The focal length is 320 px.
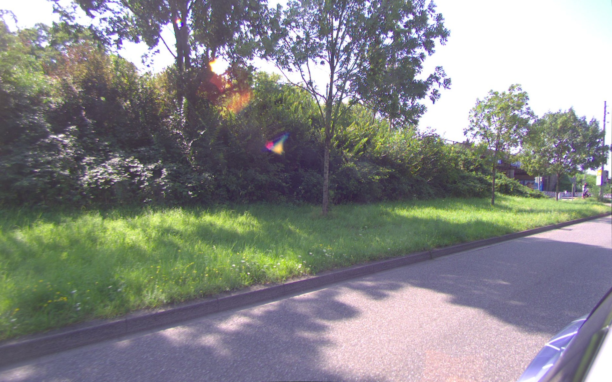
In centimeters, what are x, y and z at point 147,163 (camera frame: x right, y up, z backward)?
(-511, 77, -1047)

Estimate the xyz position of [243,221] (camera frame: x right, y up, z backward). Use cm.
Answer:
(-161, -91, -873)

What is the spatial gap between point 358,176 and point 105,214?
33.5ft

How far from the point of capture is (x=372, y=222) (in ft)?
33.7

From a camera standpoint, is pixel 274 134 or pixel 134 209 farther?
pixel 274 134

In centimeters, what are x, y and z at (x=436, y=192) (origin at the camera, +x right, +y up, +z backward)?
(892, -34, -2093)

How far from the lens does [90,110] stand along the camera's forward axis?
491 inches

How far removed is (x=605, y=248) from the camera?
8209mm

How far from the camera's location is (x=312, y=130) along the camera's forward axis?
14.5 metres

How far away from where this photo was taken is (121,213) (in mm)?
8538

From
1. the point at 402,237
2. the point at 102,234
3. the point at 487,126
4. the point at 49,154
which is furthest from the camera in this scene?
the point at 487,126

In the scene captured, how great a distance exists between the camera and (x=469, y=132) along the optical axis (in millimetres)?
20770

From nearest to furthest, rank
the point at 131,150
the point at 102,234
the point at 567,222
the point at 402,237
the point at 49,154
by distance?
the point at 102,234, the point at 402,237, the point at 49,154, the point at 131,150, the point at 567,222

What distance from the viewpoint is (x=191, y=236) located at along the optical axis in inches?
271

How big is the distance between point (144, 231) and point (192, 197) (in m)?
4.24

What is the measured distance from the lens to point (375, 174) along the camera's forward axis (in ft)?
48.9

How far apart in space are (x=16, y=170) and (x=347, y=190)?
37.4 feet

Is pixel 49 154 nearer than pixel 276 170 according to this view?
Yes

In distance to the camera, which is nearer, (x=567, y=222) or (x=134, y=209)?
(x=134, y=209)

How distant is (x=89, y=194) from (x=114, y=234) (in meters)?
3.75

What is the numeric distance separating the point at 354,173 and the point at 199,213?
7388 millimetres

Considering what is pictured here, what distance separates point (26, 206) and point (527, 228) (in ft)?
50.0

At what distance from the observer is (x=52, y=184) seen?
893 centimetres
